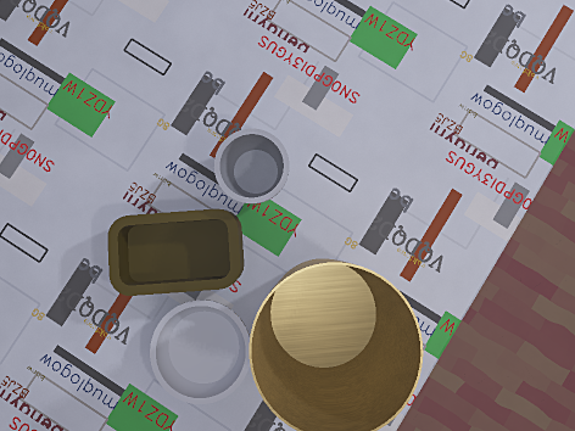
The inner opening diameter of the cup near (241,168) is 43 millimetres.
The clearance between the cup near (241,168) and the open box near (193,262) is 10 millimetres.
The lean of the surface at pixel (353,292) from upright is 90 deg.
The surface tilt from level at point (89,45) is 0 deg.
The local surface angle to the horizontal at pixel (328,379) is 87 deg.
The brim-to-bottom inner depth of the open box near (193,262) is 26 millimetres.
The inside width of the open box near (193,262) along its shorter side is 41 millimetres.
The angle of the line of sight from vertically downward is 1 deg.
